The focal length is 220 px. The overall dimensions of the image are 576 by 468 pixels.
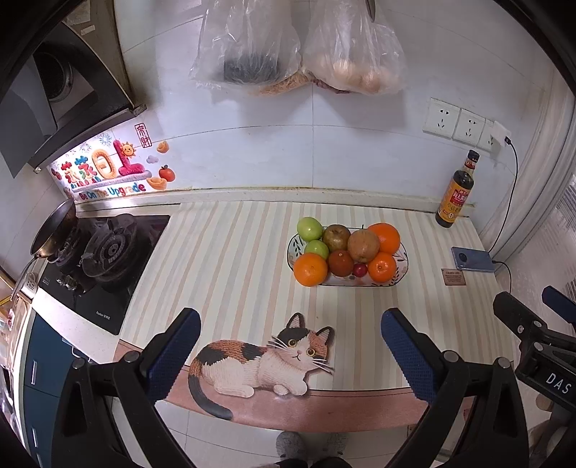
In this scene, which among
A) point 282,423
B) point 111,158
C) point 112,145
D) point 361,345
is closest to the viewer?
point 282,423

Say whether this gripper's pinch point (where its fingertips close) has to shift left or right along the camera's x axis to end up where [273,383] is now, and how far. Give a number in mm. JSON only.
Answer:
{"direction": "left", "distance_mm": 28}

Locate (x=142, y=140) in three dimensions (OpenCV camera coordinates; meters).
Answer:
(-0.423, -0.299, 0.476)

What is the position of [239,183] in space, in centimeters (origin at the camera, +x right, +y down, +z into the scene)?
(-14.0, -17.5, 59.7)

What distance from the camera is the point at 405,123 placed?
0.394 m

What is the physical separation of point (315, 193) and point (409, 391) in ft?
1.716

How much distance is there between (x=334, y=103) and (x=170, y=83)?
1.244 feet

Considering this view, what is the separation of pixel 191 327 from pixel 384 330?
101mm

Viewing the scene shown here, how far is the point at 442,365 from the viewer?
0.197ft

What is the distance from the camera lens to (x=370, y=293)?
1.423ft

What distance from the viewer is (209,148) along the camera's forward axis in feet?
1.664

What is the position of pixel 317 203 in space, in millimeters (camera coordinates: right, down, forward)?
(78, -117, 609)

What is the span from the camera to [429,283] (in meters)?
0.434

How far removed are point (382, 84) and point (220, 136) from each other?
1.261ft

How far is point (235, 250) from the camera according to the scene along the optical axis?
0.522 meters

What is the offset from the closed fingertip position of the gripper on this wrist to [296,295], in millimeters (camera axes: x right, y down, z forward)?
(15, 69, 313)

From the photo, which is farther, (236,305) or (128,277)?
(128,277)

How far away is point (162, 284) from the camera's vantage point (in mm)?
470

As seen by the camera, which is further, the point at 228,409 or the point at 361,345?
the point at 361,345

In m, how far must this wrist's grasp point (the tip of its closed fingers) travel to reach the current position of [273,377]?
0.294

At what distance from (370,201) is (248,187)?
348 mm

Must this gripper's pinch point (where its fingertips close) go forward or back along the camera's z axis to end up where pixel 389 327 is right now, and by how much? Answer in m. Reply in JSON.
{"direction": "back", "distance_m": 0.031}

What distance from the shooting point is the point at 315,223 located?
472 mm

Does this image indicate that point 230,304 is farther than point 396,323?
Yes

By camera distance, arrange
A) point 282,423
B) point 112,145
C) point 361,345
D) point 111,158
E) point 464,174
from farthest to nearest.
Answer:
point 111,158 → point 112,145 → point 464,174 → point 361,345 → point 282,423

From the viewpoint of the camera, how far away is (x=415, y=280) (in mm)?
442

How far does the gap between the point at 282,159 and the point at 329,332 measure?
414 mm
